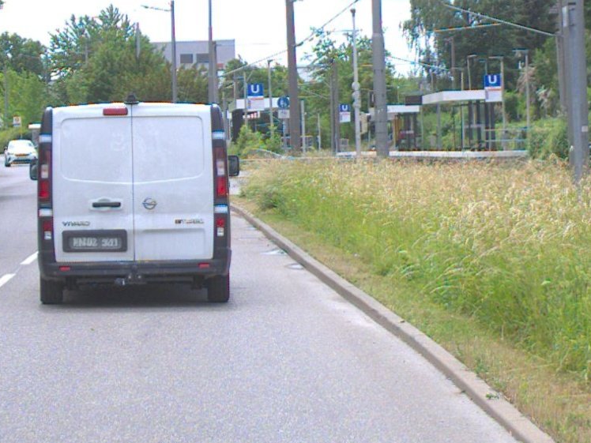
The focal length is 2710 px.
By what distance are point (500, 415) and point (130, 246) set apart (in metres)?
10.5

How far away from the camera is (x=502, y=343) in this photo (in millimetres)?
18770

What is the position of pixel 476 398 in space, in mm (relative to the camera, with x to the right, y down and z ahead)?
(1048, 1019, 15784)

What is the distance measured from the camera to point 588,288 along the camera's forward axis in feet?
57.1

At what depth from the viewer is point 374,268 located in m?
29.7

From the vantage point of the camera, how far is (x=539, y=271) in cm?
1872

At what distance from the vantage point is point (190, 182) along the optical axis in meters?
24.9

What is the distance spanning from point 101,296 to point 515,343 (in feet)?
28.4

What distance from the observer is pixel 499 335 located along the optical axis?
779 inches

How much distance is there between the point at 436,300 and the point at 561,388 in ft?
27.6

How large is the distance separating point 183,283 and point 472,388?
31.7ft

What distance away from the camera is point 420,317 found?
71.4 ft

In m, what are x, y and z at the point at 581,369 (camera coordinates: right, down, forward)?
(1.70, 0.88, 16.23)

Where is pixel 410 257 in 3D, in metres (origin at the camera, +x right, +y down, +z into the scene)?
(1.26, 0.39, 29.68)

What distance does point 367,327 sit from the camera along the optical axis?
72.1ft

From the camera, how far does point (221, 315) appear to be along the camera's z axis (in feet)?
78.1
